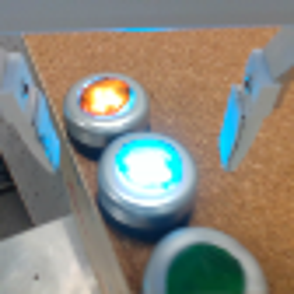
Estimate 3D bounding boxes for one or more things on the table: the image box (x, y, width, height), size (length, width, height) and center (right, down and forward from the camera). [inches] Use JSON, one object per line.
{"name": "round silver push light", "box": [98, 133, 98, 98], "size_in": [2.5, 2.4, 1.8], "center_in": [0.0, 1.1, 10.0]}

